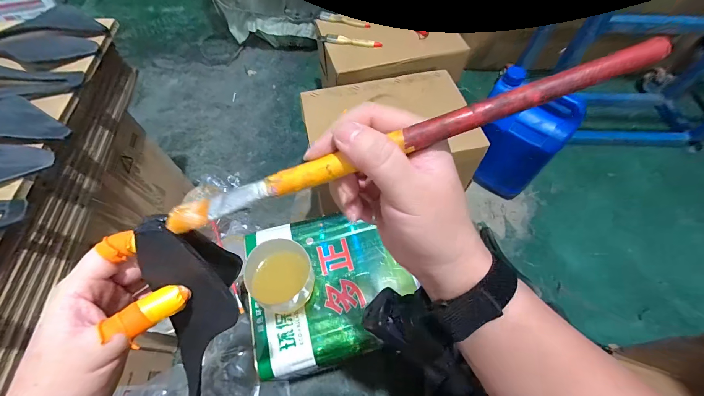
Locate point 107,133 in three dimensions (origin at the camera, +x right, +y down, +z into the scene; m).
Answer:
(-0.413, -0.109, 0.505)

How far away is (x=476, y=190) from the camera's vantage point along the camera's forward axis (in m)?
0.79

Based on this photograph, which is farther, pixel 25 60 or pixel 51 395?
pixel 25 60

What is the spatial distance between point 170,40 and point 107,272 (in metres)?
1.53

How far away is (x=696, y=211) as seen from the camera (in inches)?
29.34

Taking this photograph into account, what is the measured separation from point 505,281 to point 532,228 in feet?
2.34

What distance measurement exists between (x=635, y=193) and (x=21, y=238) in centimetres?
128.2

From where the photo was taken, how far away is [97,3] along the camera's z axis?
133.6 cm

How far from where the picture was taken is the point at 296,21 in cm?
107.2

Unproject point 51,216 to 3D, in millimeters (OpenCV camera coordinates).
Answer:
(-396, 25, 392)

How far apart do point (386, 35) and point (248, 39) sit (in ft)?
2.11

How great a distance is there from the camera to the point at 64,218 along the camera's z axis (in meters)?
0.41

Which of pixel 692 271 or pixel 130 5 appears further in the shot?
pixel 130 5

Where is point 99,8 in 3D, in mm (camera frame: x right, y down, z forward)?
(-1141, -855, 1346)

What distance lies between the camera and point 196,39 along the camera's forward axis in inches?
51.68

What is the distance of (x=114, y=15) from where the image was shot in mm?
1404

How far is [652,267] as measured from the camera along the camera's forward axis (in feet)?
2.51

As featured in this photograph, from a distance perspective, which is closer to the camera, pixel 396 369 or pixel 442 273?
pixel 442 273

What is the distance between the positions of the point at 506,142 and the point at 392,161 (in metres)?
0.63

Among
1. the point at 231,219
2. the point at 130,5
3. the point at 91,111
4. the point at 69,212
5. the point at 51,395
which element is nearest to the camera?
the point at 51,395

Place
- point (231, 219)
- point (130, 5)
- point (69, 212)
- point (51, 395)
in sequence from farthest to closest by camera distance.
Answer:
point (130, 5) → point (231, 219) → point (69, 212) → point (51, 395)

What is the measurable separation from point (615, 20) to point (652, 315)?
2.134ft

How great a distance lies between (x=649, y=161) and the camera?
0.85m
